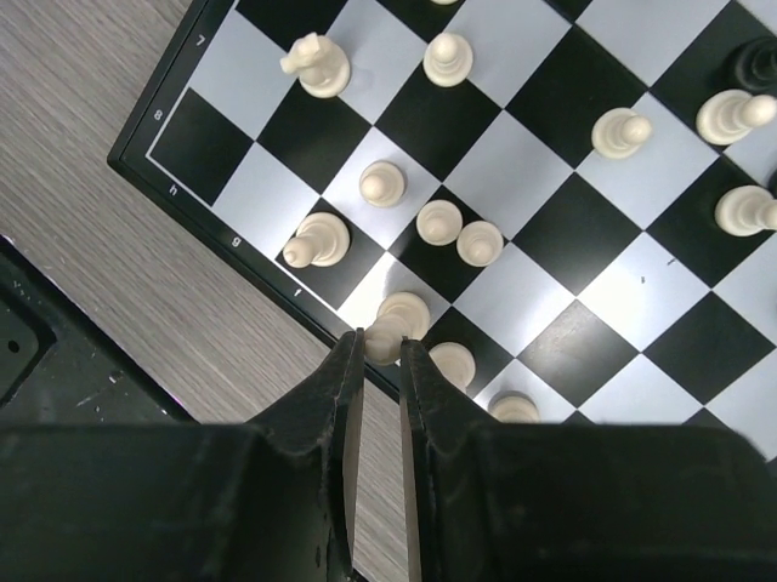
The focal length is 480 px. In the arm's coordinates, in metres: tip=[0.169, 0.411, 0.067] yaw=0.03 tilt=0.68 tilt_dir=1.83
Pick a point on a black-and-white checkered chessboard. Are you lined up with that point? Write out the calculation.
Black-and-white checkered chessboard: pixel (619, 309)
Spot straight below the gripper: (381, 347)
Gap right in the picture ≈ 0.079 m
Gap up in the picture ≈ 0.008 m
Picture right, in the arm's axes = (cos(yaw), sin(yaw)) = (cos(0.03), sin(0.03)) = (1.000, 0.030)
Picture up, in the arm's axes = (-sin(yaw), cos(yaw)) = (-0.030, 1.000)
Move = gap right × picture right + gap up × picture up = 0.079 × (1.000, 0.030) + 0.008 × (-0.030, 1.000) = (0.079, 0.010) m
Target = tip + move = (0.169, 0.411) + (0.079, 0.010) = (0.248, 0.421) m
Distance to move = √(0.079² + 0.010²) = 0.080 m
Lined up (within 0.02 m)? 0.080 ≥ 0.02, so no
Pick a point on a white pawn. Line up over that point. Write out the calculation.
White pawn: pixel (322, 241)
Spot straight below the gripper: (381, 347)
Gap right in the picture ≈ -0.023 m
Gap up in the picture ≈ 0.031 m
Picture right, in the arm's axes = (cos(yaw), sin(yaw)) = (cos(0.03), sin(0.03)) = (1.000, 0.030)
Picture up, in the arm's axes = (-sin(yaw), cos(yaw)) = (-0.030, 1.000)
Move = gap right × picture right + gap up × picture up = -0.023 × (1.000, 0.030) + 0.031 × (-0.030, 1.000) = (-0.024, 0.030) m
Target = tip + move = (0.169, 0.411) + (-0.024, 0.030) = (0.145, 0.441) m
Distance to move = √((-0.024)² + 0.030²) = 0.038 m
Lined up already (within 0.02 m)? 0.038 ≥ 0.02, so no
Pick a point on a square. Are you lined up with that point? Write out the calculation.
Square: pixel (576, 235)
Spot straight below the gripper: (381, 347)
Gap right in the picture ≈ 0.062 m
Gap up in the picture ≈ 0.033 m
Picture right, in the arm's axes = (cos(yaw), sin(yaw)) = (cos(0.03), sin(0.03)) = (1.000, 0.030)
Picture up, in the arm's axes = (-sin(yaw), cos(yaw)) = (-0.030, 1.000)
Move = gap right × picture right + gap up × picture up = 0.062 × (1.000, 0.030) + 0.033 × (-0.030, 1.000) = (0.061, 0.035) m
Target = tip + move = (0.169, 0.411) + (0.061, 0.035) = (0.230, 0.446) m
Distance to move = √(0.061² + 0.035²) = 0.070 m
Lined up (within 0.02 m)? 0.070 ≥ 0.02, so no
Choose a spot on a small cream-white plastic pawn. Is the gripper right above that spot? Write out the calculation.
Small cream-white plastic pawn: pixel (746, 211)
Spot straight below the gripper: (381, 347)
Gap right in the picture ≈ 0.109 m
Gap up in the picture ≈ 0.043 m
Picture right, in the arm's axes = (cos(yaw), sin(yaw)) = (cos(0.03), sin(0.03)) = (1.000, 0.030)
Picture up, in the arm's axes = (-sin(yaw), cos(yaw)) = (-0.030, 1.000)
Move = gap right × picture right + gap up × picture up = 0.109 × (1.000, 0.030) + 0.043 × (-0.030, 1.000) = (0.108, 0.046) m
Target = tip + move = (0.169, 0.411) + (0.108, 0.046) = (0.277, 0.457) m
Distance to move = √(0.108² + 0.046²) = 0.117 m
Lined up (within 0.02 m)? 0.117 ≥ 0.02, so no
